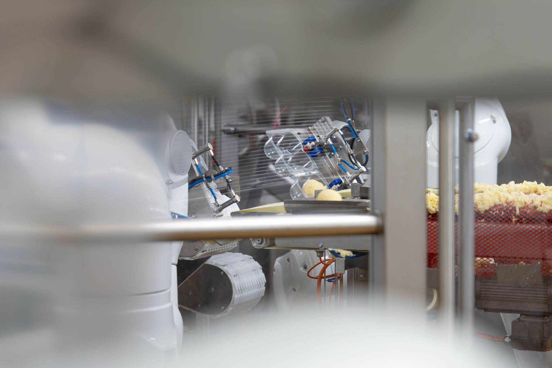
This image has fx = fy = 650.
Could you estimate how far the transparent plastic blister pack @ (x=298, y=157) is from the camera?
2.521 meters

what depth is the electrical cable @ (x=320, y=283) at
2.374 meters

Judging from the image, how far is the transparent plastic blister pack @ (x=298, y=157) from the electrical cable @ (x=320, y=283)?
0.497 meters

